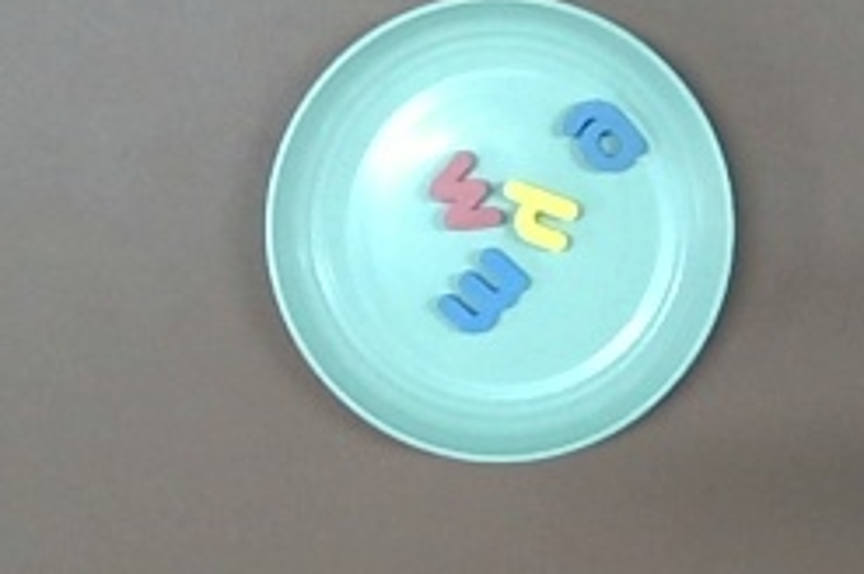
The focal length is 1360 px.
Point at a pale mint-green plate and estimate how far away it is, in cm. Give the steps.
Position in the image: (477, 379)
Edge pixels: (267, 227), (732, 227)
Size in pixels = 732 - 267 = 465 px
Actual size ≈ 19.9 cm
Depth = focal length * actual size / size in pixels = 1360 * 19.9 / 465 = 58.2 cm
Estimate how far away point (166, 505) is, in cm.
62.1
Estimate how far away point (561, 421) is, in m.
0.596
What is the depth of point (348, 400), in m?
0.590
